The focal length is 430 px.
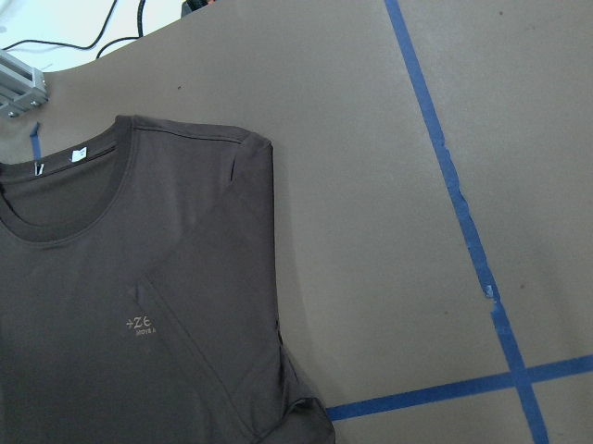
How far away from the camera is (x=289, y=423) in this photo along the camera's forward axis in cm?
32.5

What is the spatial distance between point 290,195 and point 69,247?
237 millimetres

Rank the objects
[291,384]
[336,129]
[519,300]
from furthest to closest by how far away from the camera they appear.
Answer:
[336,129], [291,384], [519,300]

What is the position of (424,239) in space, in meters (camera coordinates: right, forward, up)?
(0.097, 0.326, -0.014)

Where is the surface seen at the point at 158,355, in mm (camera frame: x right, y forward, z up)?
(-121, 374, -118)

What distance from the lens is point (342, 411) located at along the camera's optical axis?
1.045 feet

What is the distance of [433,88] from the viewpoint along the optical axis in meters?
0.348

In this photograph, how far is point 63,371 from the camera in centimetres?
40.2

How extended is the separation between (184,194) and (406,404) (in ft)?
0.847

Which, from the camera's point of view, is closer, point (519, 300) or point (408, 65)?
point (519, 300)

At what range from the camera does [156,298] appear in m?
0.385

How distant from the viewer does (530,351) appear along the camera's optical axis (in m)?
0.289

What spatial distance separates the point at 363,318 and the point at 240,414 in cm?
12.3

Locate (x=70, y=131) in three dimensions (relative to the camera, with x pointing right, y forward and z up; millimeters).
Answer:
(-245, 463, 96)

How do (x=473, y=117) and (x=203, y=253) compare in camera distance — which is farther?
(x=203, y=253)

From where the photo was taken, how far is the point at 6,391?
1.373 ft

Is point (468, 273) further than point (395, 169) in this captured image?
No

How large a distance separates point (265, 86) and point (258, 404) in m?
0.276

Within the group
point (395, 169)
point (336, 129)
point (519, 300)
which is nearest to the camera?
point (519, 300)

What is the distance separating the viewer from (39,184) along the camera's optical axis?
1.513 ft

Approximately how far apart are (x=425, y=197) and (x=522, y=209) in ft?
0.222

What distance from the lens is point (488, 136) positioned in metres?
0.327

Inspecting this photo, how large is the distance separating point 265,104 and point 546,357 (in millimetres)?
300
